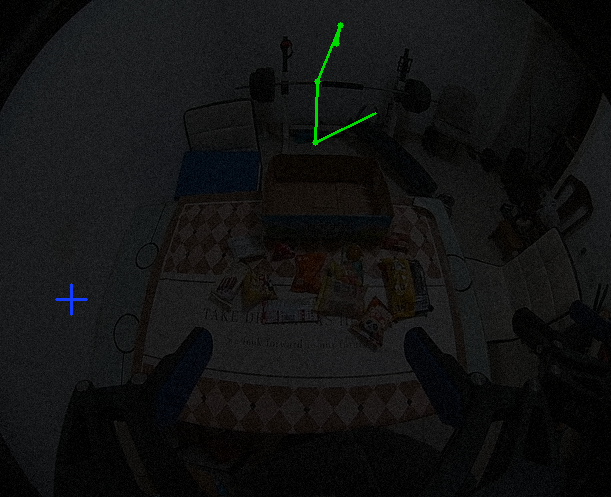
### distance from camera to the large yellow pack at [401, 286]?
Depth: 507 mm.

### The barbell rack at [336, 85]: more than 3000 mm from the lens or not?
No.

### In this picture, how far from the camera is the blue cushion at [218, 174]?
Its depth is about 1052 mm.

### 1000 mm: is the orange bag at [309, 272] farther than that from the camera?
No.

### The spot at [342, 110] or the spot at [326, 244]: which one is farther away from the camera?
The spot at [342, 110] is deeper.

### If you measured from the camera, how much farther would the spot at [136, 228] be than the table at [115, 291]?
The spot at [136, 228] sits 116 mm further back.

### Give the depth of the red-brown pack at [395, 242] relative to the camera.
Maybe 594 mm.

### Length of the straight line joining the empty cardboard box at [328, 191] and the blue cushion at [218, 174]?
They're about 649 mm apart.

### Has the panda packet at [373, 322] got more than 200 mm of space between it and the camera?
Yes.

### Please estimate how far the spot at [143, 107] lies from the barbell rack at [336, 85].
I'd say 1407 mm.

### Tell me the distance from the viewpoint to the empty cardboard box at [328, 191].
695 mm from the camera.

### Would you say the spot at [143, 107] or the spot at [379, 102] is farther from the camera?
I think the spot at [379, 102].

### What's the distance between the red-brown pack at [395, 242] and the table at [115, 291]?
Estimated: 829 mm.

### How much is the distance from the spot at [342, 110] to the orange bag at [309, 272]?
I get 1984 mm.

